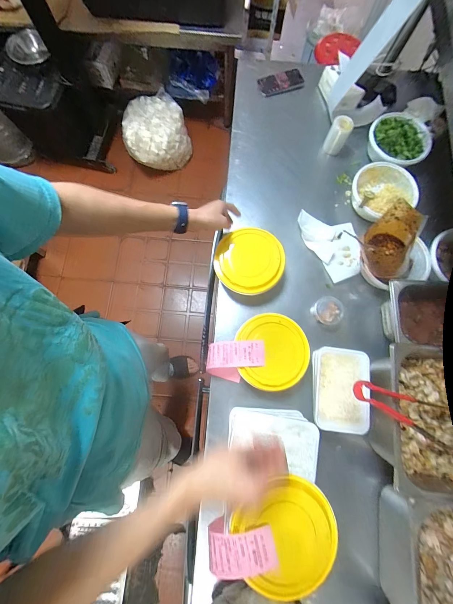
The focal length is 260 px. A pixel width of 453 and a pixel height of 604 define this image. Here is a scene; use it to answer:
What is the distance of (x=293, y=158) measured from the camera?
77.4 centimetres

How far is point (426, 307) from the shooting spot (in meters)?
0.65

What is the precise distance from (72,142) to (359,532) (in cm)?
216.5

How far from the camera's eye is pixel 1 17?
3.975 feet

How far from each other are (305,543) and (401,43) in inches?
50.00

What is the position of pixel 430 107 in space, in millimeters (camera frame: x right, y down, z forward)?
(562, -537, 705)

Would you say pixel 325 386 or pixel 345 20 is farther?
pixel 345 20

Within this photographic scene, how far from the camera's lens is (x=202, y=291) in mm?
1480

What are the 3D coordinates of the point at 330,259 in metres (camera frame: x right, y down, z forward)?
(0.281, -0.113, 0.688)

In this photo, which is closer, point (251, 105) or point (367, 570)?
point (367, 570)

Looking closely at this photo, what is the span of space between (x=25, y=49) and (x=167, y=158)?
800 mm

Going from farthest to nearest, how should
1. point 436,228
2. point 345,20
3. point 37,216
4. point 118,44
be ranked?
1. point 345,20
2. point 118,44
3. point 436,228
4. point 37,216

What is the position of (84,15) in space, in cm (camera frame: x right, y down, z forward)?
(-73.5, -148.5, 132.4)

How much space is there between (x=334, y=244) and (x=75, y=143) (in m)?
1.69

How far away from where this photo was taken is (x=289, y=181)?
76.9 centimetres

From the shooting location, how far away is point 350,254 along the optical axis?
2.315 feet

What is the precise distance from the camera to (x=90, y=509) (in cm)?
37.1

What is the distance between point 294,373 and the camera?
21.78 inches

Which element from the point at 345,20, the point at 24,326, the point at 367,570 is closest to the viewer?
the point at 24,326

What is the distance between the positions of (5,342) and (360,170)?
838 millimetres

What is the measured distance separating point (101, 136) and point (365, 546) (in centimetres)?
213.4

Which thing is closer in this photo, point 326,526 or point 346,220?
point 326,526

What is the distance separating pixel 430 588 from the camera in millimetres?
497
